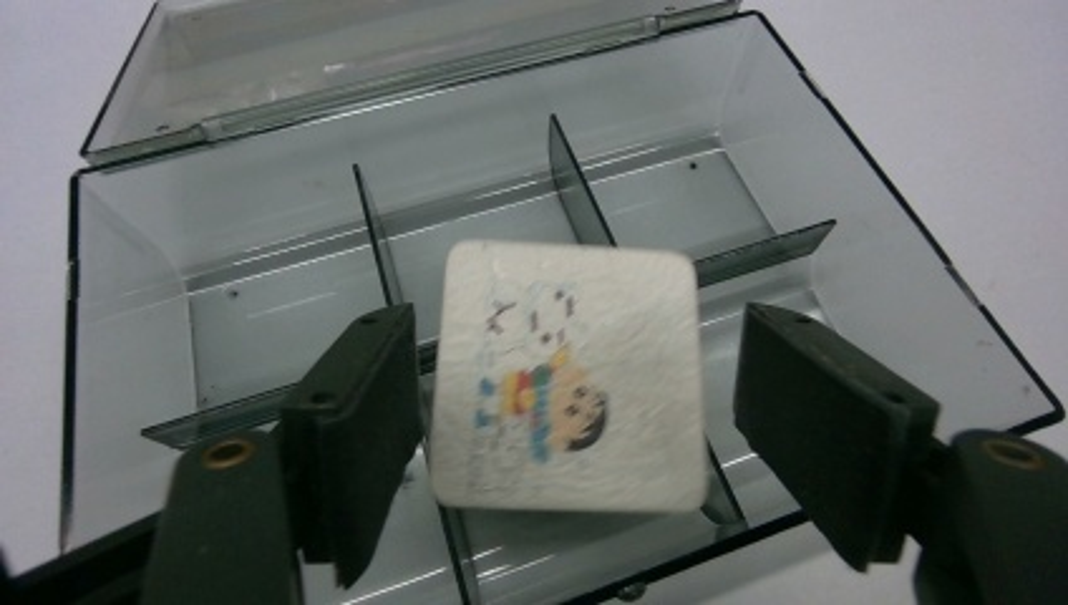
Would a 2 cm slot accommodate the white square tile widthwise?
=> nope
What is the direct line distance between the white square tile seen at column 568, row 379 and the compartment box seen at column 240, row 265? (in cm) Roughly is fine. Digits only.
=> 12
Distance from camera: which is greater, the compartment box or the divider?
=> compartment box
distance camera the white square tile
(in cm) Roughly is fine. Digits only.
=> 9
